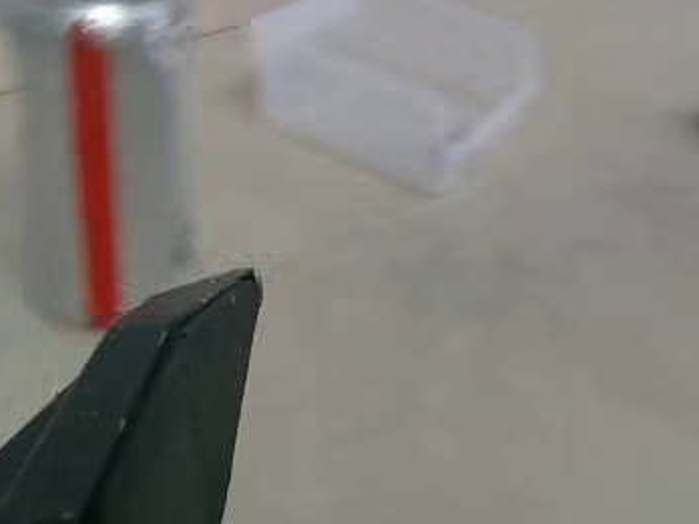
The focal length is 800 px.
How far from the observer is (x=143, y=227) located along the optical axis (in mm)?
242

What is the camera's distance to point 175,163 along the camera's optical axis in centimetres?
24.1

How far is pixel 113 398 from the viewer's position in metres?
0.068

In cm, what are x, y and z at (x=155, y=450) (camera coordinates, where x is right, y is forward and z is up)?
(-1.6, 6.9, -1.6)

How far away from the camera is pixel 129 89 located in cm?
21.8

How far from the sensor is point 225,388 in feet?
0.294

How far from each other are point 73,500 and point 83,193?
0.592 feet

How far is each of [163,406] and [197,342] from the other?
10 millimetres

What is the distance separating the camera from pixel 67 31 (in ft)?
0.677

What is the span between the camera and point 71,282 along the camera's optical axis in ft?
0.799

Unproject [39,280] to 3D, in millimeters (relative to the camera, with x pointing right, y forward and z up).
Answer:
(-93, 249, -5)

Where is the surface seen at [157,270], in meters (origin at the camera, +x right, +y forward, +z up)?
(-0.058, 0.253, -0.002)

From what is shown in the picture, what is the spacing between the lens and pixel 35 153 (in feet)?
0.748

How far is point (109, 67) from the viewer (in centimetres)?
21.2
